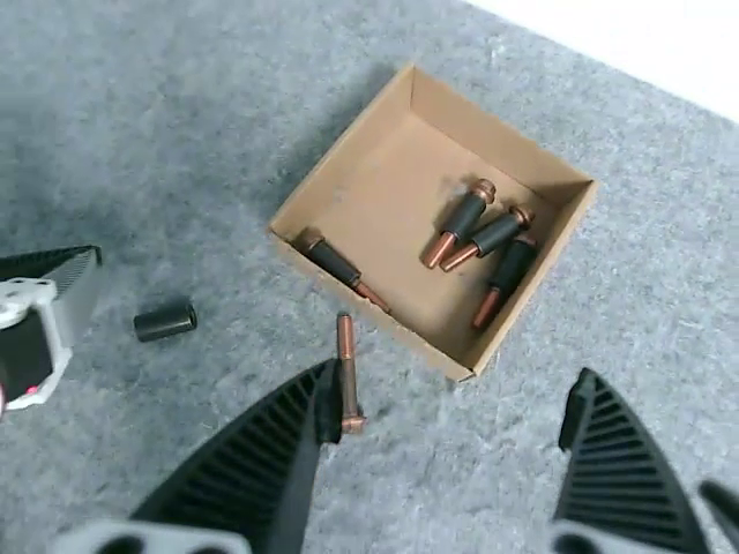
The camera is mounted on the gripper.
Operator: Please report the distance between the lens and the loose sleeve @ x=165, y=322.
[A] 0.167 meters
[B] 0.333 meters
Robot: B
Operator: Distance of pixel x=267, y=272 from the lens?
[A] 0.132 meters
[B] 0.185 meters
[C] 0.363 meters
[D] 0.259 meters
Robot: C
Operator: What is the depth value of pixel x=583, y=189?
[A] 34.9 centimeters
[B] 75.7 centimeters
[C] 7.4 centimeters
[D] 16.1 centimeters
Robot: A
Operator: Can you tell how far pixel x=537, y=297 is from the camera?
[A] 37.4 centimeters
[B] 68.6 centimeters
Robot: A
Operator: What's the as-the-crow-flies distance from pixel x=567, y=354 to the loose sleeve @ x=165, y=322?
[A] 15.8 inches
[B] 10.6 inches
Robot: B
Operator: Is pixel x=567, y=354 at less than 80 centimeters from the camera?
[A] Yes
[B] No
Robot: A
